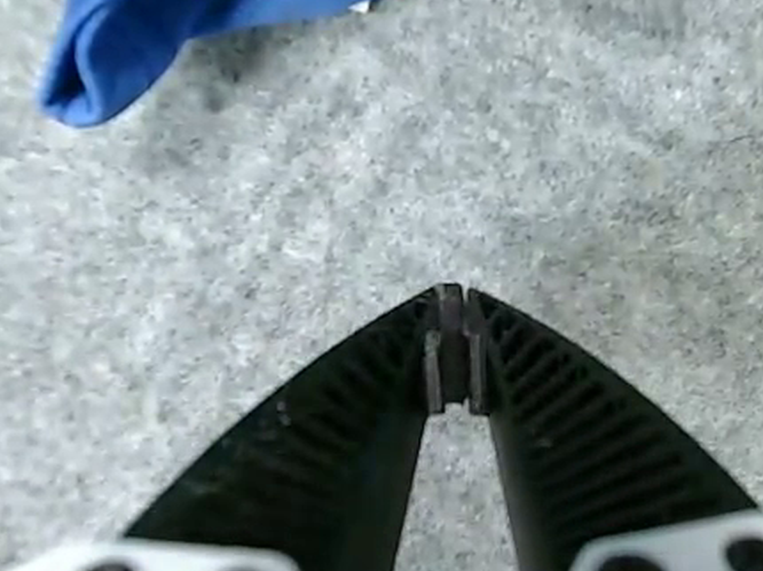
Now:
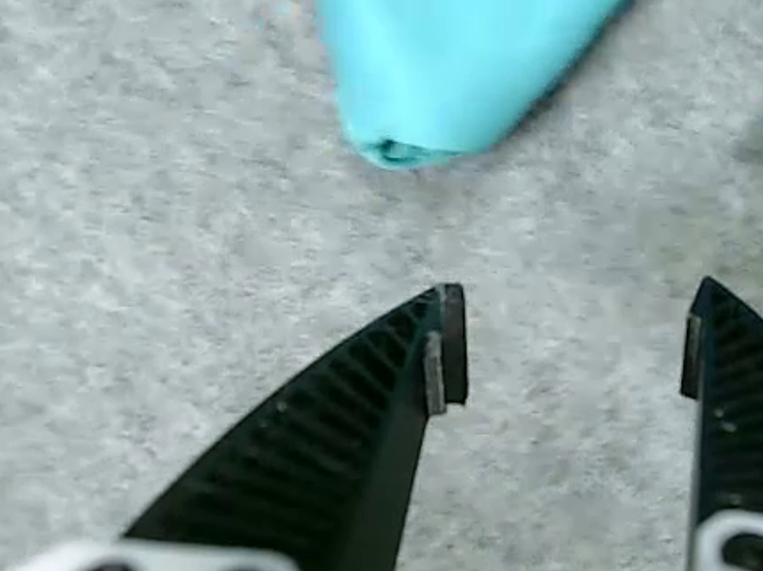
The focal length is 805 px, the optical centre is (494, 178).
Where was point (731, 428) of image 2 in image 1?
on the gripper
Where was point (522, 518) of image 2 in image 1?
out of view
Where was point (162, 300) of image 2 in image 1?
out of view
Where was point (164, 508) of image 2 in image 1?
on the gripper
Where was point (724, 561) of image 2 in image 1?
on the gripper
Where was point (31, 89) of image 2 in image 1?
out of view
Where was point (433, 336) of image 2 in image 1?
on the gripper
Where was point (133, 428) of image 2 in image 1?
out of view
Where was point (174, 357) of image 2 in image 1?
out of view
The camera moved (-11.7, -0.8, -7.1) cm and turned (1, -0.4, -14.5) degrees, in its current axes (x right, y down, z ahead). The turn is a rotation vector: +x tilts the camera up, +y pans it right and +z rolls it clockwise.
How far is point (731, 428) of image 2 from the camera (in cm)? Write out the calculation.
Same point in image 1: it moves with the camera, so can't triangulate
Depth by eye ≈ 9.6 cm
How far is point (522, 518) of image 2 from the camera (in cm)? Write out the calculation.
Same point in image 1: out of view, so can't triangulate
Depth by eye ≈ 23.3 cm
